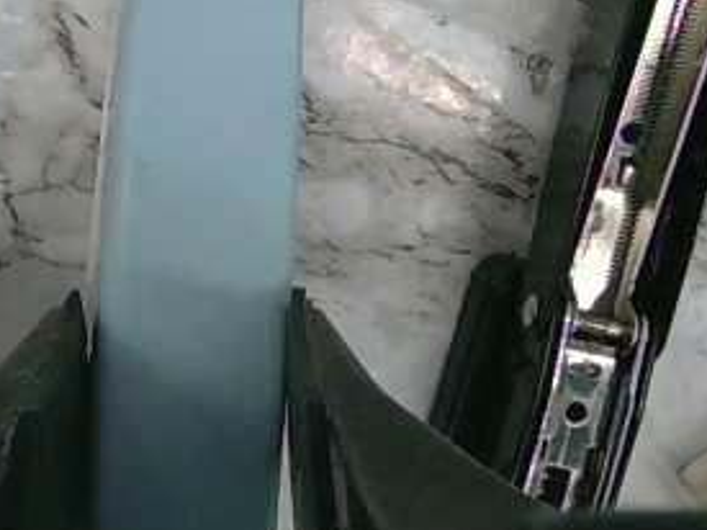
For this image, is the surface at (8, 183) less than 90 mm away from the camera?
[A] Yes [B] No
B
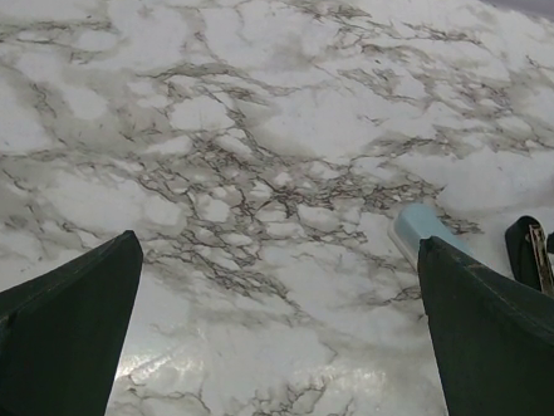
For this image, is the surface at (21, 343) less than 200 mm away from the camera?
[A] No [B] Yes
B
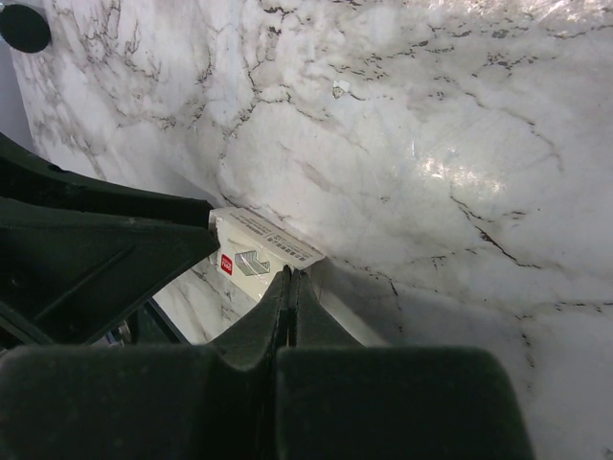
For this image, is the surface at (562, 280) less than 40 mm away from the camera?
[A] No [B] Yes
A
